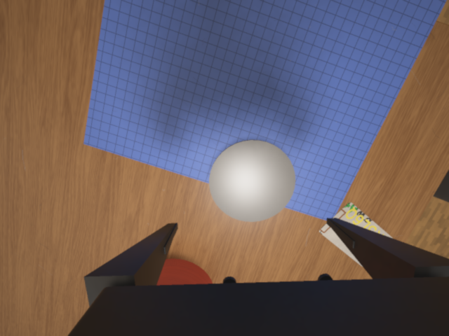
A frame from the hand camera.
Looking through the camera, the surface at 334,196 is about 24.8 centimeters away.
The range from the camera to the coaster seen at 251,181 is 24.1 centimeters.
The scene depth at the surface at 440,155 is 23.2 centimeters.
